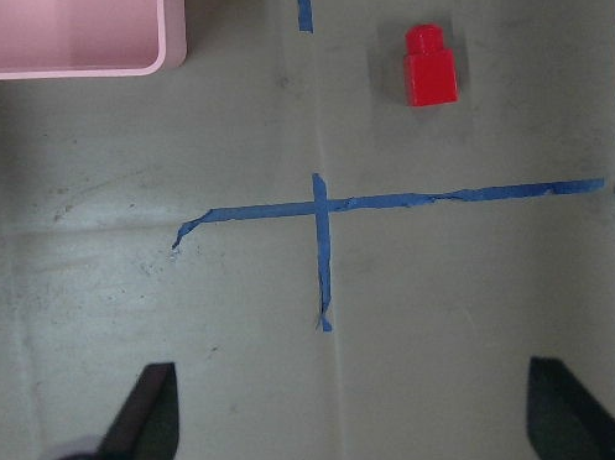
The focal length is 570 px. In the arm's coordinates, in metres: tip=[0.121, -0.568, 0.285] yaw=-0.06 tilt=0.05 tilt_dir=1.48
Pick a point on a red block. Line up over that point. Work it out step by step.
Red block: at (432, 84)
Where the gripper would land: (325, 221)
Offset right in the picture ≈ 0.077 m
Offset up in the picture ≈ 0.100 m
Picture right, in the arm's axes = (cos(yaw), sin(yaw)) = (cos(-0.06), sin(-0.06)) = (0.998, -0.060)
Picture up, in the arm's axes = (-sin(yaw), cos(yaw)) = (0.060, 0.998)
Move = offset right · picture right + offset up · picture up = 0.077 · (0.998, -0.060) + 0.100 · (0.060, 0.998) = (0.083, 0.095) m
Goal = tip + move = (0.121, -0.568) + (0.083, 0.095) = (0.204, -0.473) m
Distance to move = √(0.083² + 0.095²) = 0.126 m
Lined up before the move (within 0.02 m)? 0.126 ≥ 0.02, so no
